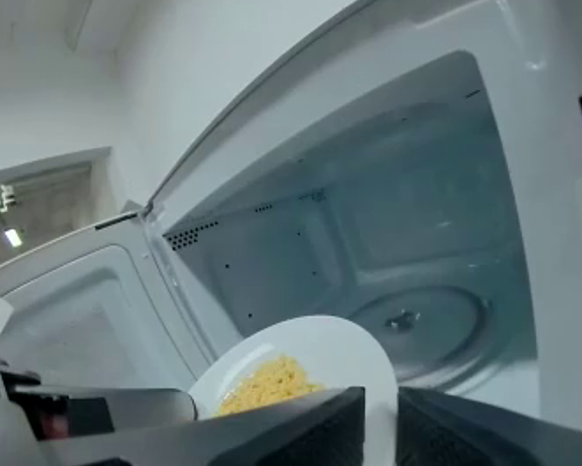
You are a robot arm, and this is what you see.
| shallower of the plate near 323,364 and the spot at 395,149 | the plate near 323,364 |
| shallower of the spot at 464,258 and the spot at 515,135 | the spot at 515,135 |
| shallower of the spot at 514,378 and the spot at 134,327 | the spot at 514,378 |
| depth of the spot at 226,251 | 32 cm |
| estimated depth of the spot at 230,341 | 29 cm |
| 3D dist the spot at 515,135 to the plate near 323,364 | 14 cm |
